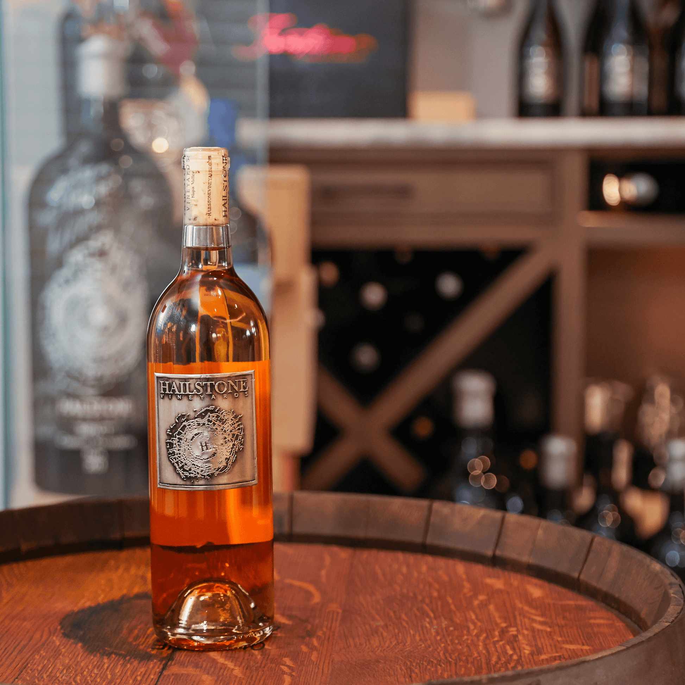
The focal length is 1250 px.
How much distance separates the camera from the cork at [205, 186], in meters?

0.726 m

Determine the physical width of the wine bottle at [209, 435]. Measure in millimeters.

70 mm

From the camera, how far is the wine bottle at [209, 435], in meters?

0.726 m

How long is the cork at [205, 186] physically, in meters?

0.045 m

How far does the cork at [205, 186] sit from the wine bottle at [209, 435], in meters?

0.144 m

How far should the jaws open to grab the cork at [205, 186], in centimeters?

2.5 cm

